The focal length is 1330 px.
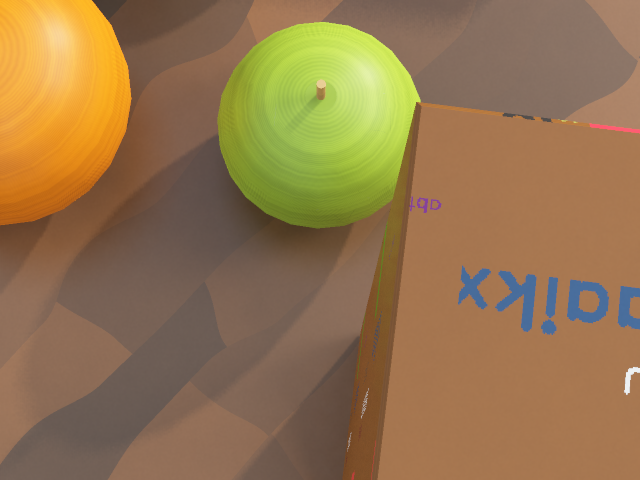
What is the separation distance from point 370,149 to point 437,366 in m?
0.195

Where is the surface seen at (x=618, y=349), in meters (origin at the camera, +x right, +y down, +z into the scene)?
(0.041, 0.015, 0.184)

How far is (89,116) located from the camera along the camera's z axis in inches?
14.62

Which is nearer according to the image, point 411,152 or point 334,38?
point 411,152

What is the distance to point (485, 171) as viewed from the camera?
190 millimetres

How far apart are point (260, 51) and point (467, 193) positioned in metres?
0.205

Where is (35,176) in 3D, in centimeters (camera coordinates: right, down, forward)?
(-7.9, -1.8, 36.9)

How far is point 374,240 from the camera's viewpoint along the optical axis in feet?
1.380

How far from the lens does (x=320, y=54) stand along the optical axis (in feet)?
1.234

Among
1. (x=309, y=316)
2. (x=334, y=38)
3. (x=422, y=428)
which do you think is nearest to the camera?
(x=422, y=428)

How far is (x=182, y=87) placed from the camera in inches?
16.98

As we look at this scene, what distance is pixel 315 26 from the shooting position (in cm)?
38.7

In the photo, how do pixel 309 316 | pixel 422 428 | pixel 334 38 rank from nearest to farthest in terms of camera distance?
pixel 422 428
pixel 334 38
pixel 309 316

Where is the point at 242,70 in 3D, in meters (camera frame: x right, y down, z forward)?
(-0.022, -0.049, 0.385)

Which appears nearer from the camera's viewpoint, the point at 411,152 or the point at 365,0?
the point at 411,152

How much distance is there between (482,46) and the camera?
43.5 centimetres

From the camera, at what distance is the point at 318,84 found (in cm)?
36.2

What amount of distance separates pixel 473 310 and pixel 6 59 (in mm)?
211

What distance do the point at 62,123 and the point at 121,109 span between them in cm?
2.5

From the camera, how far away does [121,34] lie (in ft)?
1.427

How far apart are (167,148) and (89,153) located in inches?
2.07

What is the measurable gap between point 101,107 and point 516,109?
0.137 metres
